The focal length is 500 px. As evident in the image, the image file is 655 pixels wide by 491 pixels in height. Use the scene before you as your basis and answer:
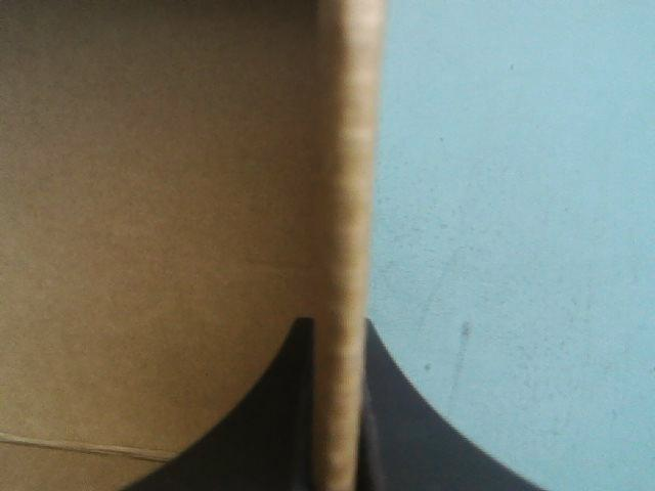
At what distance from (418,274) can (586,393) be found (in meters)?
0.139

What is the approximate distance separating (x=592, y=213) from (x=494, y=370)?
142 millimetres

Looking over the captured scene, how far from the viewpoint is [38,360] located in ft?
0.598

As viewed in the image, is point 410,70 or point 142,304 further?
point 410,70

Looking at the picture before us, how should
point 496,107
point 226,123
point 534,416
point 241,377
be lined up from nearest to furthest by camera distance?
1. point 226,123
2. point 241,377
3. point 534,416
4. point 496,107

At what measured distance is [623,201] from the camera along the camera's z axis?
1.271ft

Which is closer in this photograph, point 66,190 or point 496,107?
point 66,190

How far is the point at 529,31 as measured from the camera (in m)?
0.423

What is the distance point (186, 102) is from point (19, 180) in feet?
0.204

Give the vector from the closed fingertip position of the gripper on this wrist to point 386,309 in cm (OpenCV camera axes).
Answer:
(4.2, 3.0, 23.8)

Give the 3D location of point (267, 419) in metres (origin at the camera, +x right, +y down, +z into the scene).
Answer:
(-0.009, 0.030, 0.077)

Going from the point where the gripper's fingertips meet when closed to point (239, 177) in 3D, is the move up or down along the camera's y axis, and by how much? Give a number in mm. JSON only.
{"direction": "up", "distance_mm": 46}

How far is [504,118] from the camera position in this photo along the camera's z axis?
1.318 feet

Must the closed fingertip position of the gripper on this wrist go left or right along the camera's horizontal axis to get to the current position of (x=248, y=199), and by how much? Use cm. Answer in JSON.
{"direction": "left", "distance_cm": 2.6}

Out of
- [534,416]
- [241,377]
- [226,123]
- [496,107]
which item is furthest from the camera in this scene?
[496,107]

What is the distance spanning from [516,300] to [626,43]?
9.48 inches

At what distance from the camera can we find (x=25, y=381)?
0.185 m

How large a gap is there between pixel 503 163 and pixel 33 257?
0.327 metres

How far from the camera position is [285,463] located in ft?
0.213

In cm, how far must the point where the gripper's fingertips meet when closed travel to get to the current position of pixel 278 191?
5.9

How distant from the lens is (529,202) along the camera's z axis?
1.263 feet

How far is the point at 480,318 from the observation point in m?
0.361

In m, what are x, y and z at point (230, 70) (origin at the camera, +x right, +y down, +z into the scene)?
(-0.029, -0.046, 0.153)

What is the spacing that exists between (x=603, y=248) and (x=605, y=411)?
115 millimetres

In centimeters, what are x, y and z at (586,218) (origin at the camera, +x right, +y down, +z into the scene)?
(19.6, -0.3, 38.3)

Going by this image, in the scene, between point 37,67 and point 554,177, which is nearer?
point 37,67

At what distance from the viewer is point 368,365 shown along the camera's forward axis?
9.6 centimetres
